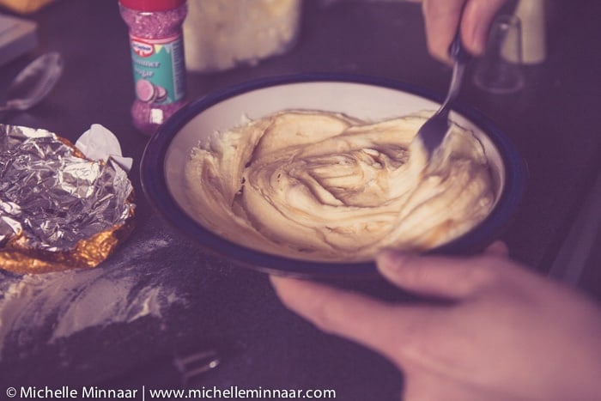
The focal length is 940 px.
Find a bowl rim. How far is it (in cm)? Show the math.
Position in the image: (298, 265)
Edge pixels: (140, 176), (525, 186)
Apparent size = sqrt((525 - 140)**2 + (186 - 176)**2) = 385 px
Actual size ~ 20.8 cm
Distance from the camera = focal length * actual size / apparent size = 940 * 20.8 / 385 = 50.8 cm
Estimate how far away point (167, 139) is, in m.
0.56
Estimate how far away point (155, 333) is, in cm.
51.2
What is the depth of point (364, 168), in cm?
57.8
